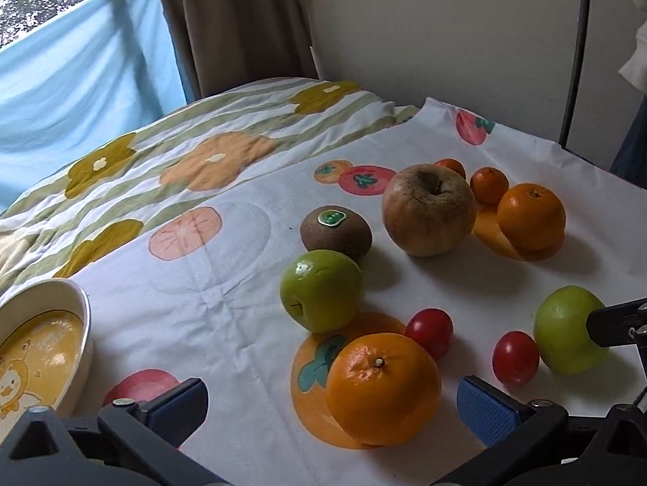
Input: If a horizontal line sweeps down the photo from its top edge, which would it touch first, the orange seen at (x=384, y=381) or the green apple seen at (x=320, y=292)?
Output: the green apple
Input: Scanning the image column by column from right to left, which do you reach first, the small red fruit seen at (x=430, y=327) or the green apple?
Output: the small red fruit
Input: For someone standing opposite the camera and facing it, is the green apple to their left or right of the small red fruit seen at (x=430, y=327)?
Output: right
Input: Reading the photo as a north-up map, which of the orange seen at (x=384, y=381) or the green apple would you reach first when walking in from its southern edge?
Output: the orange
